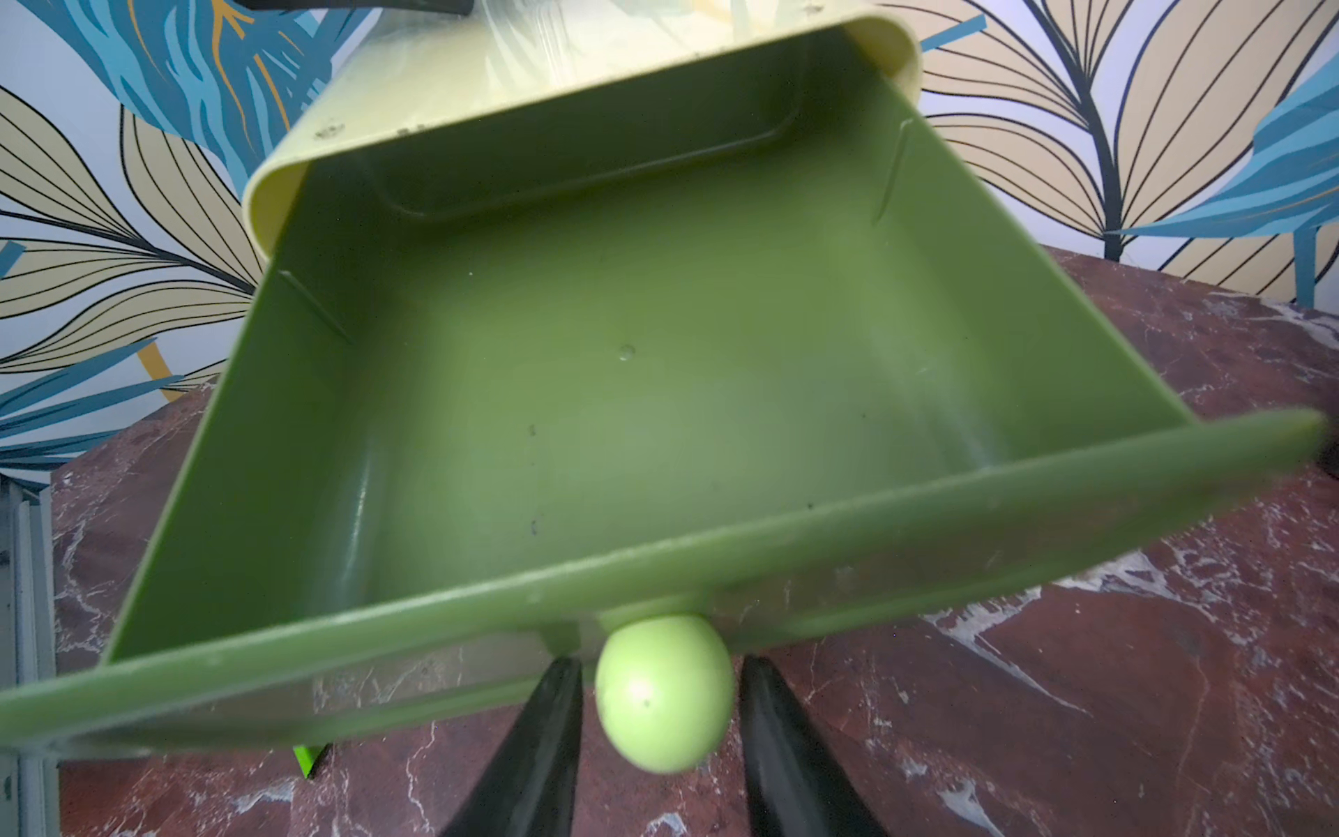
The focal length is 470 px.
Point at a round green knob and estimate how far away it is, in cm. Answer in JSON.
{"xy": [663, 692], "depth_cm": 7.6}
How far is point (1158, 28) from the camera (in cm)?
30.8
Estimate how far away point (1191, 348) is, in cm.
31.5
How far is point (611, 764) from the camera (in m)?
0.220
